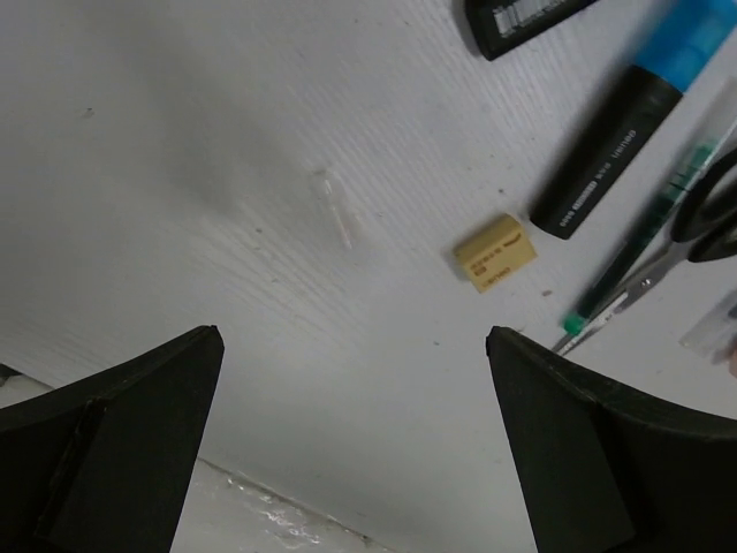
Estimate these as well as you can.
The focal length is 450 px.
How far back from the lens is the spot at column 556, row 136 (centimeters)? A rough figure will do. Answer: Approximately 19 cm.
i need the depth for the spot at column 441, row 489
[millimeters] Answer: 322 mm from the camera.
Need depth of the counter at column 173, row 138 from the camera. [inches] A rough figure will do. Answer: That's 6 in.
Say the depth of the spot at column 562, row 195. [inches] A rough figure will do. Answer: 8 in.
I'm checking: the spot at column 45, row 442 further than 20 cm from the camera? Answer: no
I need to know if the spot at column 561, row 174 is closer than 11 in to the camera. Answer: yes
